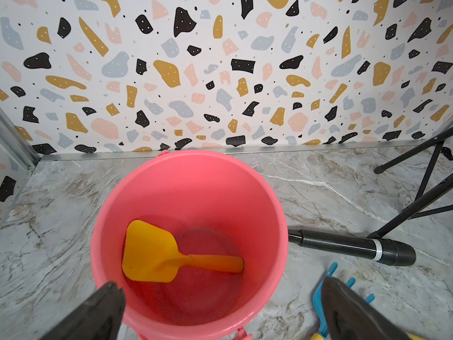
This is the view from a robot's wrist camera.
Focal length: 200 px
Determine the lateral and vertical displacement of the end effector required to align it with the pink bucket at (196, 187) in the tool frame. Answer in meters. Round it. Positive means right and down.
(-0.04, 0.08)
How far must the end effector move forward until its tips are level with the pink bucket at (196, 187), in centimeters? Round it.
22
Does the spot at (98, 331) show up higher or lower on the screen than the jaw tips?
lower
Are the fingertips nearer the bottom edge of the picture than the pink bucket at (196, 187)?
yes
